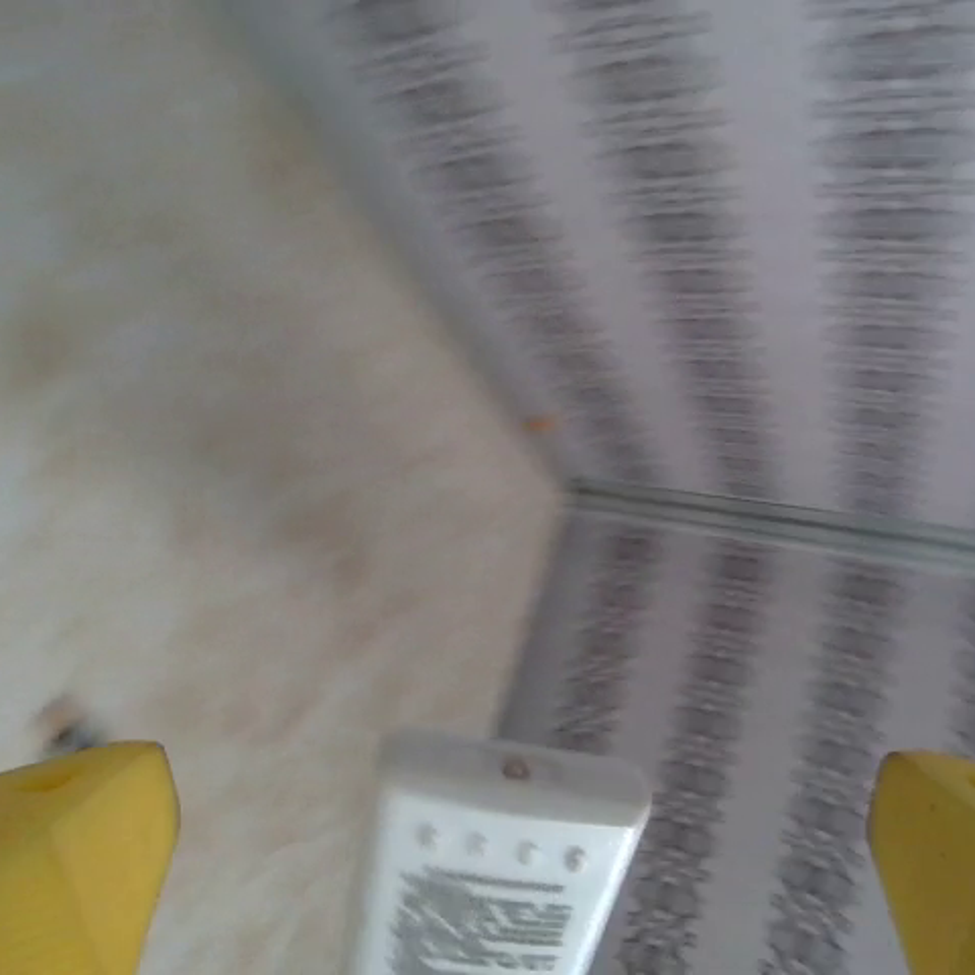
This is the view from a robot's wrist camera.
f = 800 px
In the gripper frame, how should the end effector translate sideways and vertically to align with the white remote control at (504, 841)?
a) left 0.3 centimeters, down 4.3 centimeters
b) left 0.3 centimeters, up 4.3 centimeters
a

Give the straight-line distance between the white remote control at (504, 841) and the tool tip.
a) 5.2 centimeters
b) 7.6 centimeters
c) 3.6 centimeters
a

